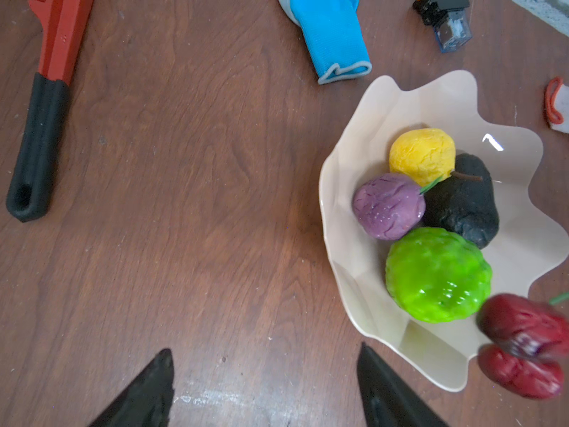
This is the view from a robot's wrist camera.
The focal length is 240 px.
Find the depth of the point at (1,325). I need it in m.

0.163 meters

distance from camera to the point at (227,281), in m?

0.217 meters

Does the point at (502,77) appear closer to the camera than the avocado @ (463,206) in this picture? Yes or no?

no

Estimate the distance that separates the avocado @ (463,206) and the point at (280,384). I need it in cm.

22.9 centimeters

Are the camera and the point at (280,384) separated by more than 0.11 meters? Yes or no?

yes

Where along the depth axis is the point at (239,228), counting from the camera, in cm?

22.7 centimeters

